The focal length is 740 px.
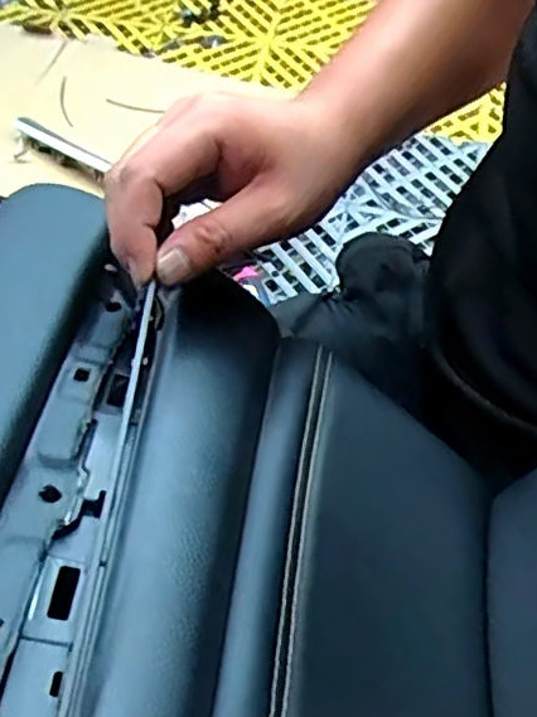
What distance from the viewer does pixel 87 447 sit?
0.327 meters

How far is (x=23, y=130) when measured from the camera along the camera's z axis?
119.2cm

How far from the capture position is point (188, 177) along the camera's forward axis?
339mm

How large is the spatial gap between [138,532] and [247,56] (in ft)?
4.257

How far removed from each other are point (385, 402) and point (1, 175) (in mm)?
949

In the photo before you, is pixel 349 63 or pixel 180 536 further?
pixel 349 63

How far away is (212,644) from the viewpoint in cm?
26.8

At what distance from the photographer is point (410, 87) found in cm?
39.2

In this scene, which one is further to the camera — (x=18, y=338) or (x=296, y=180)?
(x=18, y=338)

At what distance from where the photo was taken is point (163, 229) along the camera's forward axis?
34.8 centimetres

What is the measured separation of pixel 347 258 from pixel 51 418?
0.839 ft

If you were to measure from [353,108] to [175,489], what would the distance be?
20.8 centimetres

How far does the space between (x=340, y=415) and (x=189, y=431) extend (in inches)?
3.25

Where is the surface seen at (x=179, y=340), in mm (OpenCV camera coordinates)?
(-43, -8, 361)

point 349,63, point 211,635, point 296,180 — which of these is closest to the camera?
point 211,635

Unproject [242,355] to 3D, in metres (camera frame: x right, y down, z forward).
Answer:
(-0.013, -0.001, 0.380)

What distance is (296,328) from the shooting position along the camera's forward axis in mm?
469

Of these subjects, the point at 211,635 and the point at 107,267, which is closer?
the point at 211,635

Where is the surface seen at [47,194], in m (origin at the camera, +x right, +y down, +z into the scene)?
(-0.125, -0.092, 0.426)

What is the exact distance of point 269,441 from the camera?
1.128ft

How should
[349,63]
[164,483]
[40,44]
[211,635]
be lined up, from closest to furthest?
[211,635]
[164,483]
[349,63]
[40,44]

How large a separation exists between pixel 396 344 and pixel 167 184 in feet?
0.631

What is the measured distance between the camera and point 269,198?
34.9 centimetres
